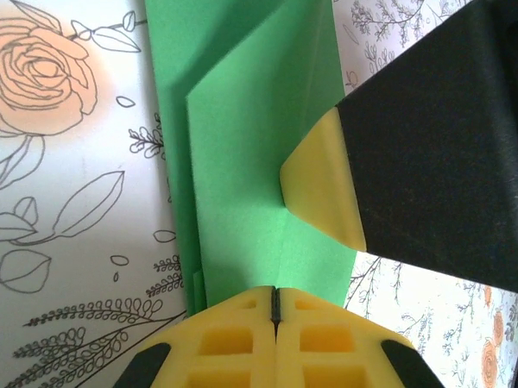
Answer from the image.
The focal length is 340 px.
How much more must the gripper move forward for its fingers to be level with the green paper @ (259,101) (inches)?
Estimated 1.7 inches.
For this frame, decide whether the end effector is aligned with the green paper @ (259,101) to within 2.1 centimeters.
nope
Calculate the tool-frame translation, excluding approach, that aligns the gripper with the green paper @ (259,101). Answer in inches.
It's 0.2 inches to the left and 1.9 inches up in the gripper's frame.
